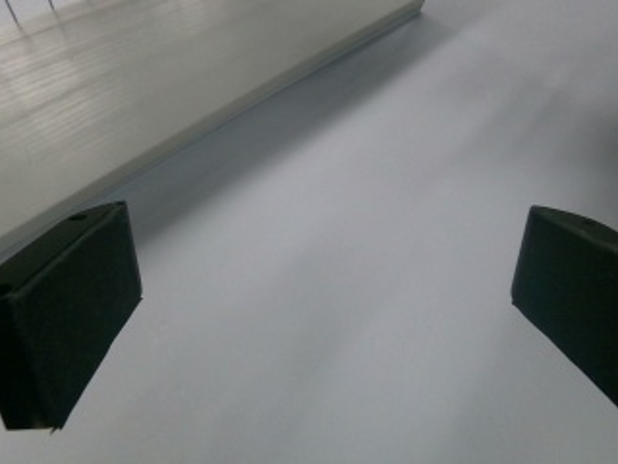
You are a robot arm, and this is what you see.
State how much farther from the camera the spot at [130, 120] is than the spot at [157, 337]. (Unit: inches) Number only.
2.0
the depth at the spot at [443, 207]? (Unit: inches) Number only.
9.5
Could you estimate how far the spot at [450, 285] is from the camera? (Unit: inches) Number only.
8.4
Would you say the spot at [91, 422] sits under 10 inches away from the camera?
Yes
How far does the camera sit from the spot at [611, 377]? (Unit: inches) Number only.
2.5
I need to know: is the spot at [41, 339] over 1 inch from the camera?
Yes
What distance separates the spot at [611, 377] from the spot at [450, 285]? (Unit: inches) Number only.
5.9
Straight-line distance, the spot at [130, 120] to the spot at [91, 422]? (Unit: inches) Number only.
6.1
